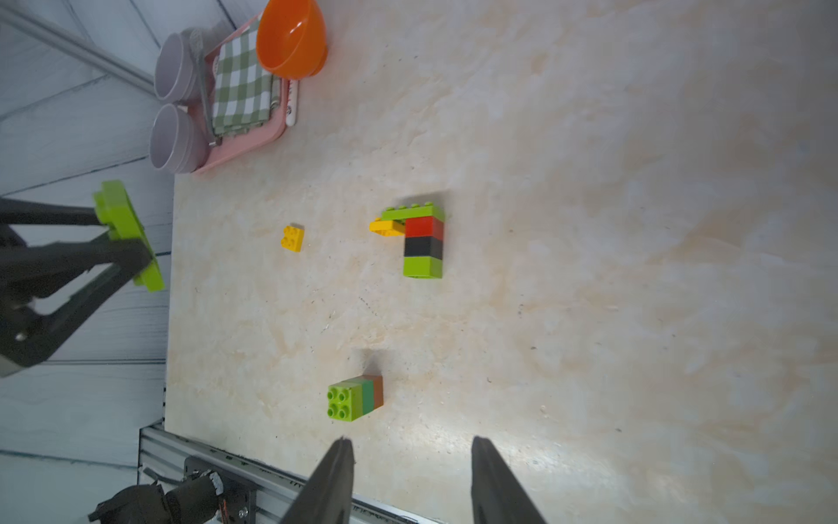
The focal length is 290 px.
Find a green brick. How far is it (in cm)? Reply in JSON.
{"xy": [429, 210], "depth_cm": 29.9}
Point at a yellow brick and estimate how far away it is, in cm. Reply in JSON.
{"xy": [292, 241], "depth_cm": 43.0}
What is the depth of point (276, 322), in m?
0.454
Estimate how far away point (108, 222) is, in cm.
17.6
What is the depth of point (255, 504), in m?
0.438
